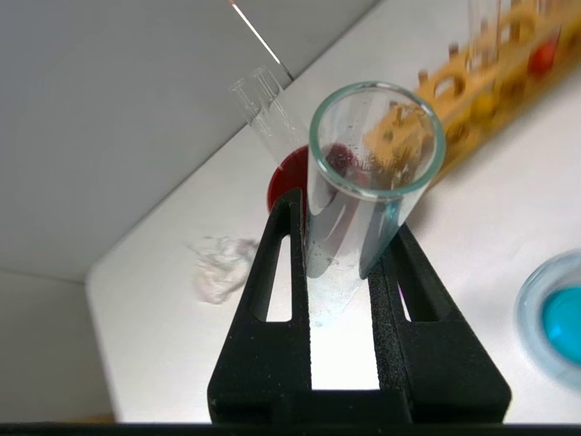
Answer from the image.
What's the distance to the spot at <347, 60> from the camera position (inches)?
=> approximately 17.6 in
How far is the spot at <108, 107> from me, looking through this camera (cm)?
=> approximately 39.2 cm
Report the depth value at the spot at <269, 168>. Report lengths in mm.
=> approximately 454 mm
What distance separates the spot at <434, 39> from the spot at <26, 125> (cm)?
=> approximately 41.0 cm
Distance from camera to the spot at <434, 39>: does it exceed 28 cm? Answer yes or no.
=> yes
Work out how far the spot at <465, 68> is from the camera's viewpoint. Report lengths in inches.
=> approximately 10.9 in
